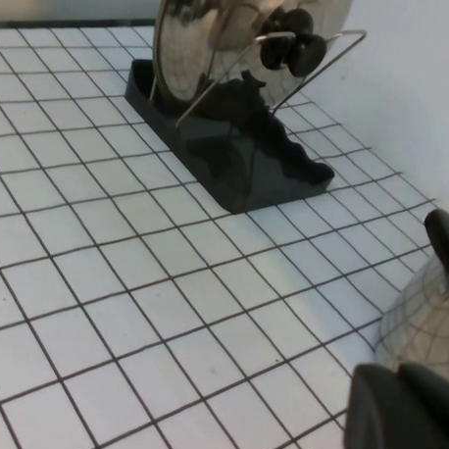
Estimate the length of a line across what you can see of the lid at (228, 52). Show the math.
Real size ≈ 14.6 cm
Edges: (153, 52), (324, 52)
Size in the image = 324 - 153 = 171 px
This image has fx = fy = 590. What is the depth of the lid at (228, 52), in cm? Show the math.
Distance from the camera = focal length * real size / size in the image = 590 * 14.6 / 171 = 50.4 cm
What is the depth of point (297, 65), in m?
0.501
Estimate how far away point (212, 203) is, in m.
0.552
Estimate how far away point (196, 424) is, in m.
0.373
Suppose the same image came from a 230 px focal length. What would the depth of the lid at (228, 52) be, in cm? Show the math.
Distance from the camera = focal length * real size / size in the image = 230 * 14.6 / 171 = 19.6 cm
